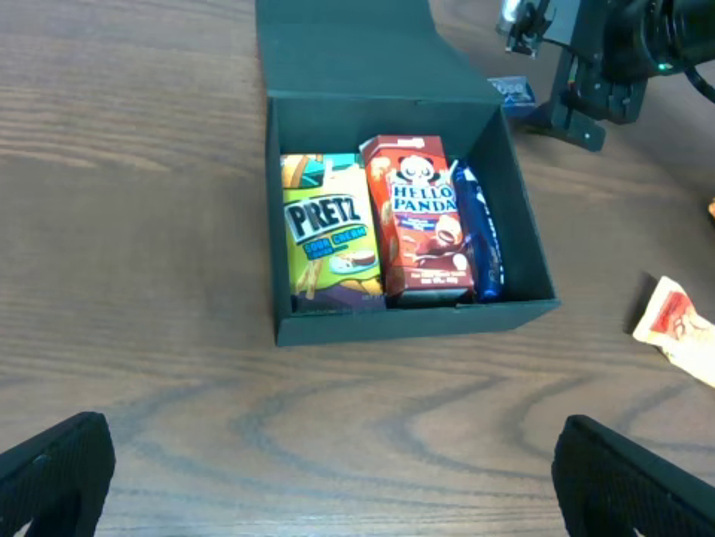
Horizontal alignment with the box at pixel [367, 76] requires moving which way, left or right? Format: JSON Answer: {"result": "right"}
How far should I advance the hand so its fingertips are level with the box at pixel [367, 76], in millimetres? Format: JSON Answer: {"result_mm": 373}
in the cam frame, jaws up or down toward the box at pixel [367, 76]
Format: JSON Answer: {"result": "up"}
